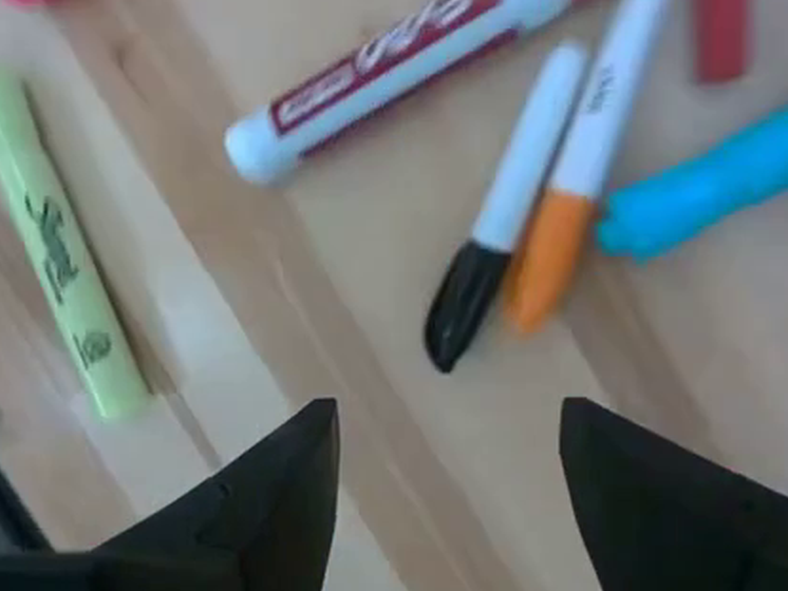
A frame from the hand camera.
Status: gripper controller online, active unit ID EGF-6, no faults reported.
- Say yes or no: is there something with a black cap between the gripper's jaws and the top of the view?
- Yes, a white marker with a black cap is there.
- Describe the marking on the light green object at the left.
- It has dark printed graphics on its side, including a figure-like design and a smaller mark near the end.
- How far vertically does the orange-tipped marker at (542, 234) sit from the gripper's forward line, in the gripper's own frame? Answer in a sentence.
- The TCP, moving up or down in the tool frame to center on the orange-tipped marker at (542, 234), needs to go 2.0 cm up.
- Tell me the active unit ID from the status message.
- The active unit ID is EGF-6.
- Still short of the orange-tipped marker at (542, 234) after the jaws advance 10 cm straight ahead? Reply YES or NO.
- NO
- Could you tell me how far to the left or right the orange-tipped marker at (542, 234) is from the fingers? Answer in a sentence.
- Lining my fingers up with the orange-tipped marker at (542, 234) takes a sideways move of 2.7 cm right.
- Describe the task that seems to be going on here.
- The gripper seems to be positioned to pick up one of the pens scattered on the surface.
